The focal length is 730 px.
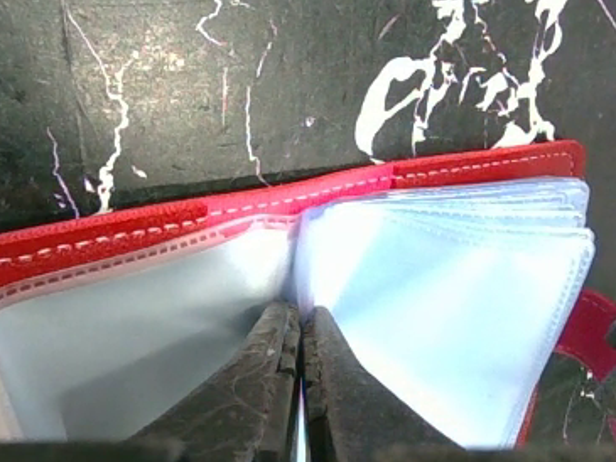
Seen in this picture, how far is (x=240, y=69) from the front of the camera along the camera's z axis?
0.124m

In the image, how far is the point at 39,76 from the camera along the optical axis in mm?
107

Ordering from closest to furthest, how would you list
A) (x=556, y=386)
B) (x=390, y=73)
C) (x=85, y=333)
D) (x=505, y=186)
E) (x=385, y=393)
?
(x=385, y=393), (x=85, y=333), (x=390, y=73), (x=505, y=186), (x=556, y=386)

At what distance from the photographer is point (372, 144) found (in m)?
0.145

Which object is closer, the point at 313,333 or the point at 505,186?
the point at 313,333

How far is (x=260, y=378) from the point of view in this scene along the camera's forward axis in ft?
0.329

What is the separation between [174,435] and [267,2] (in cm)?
7.3

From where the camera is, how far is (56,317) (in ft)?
0.377

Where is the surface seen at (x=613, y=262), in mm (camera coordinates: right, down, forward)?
(89, 9, 211)

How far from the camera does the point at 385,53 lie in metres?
0.138

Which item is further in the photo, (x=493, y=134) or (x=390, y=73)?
(x=493, y=134)

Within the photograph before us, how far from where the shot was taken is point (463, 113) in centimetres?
15.5

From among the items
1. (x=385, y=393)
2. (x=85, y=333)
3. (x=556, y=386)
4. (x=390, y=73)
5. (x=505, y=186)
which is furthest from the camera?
(x=556, y=386)

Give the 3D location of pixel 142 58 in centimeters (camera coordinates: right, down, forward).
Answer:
(-2.6, -2.7, 11.4)

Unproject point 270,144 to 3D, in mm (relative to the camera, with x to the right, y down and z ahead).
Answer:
(-7, -16, 133)

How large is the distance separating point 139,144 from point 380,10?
0.051 m

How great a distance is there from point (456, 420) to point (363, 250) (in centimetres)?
5.8

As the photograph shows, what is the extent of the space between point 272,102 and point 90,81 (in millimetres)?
33

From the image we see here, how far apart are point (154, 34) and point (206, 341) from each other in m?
0.055

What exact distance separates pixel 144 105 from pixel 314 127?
0.034 meters

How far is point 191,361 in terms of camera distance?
134mm

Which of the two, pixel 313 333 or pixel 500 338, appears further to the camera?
pixel 500 338

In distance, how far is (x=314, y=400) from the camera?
94mm
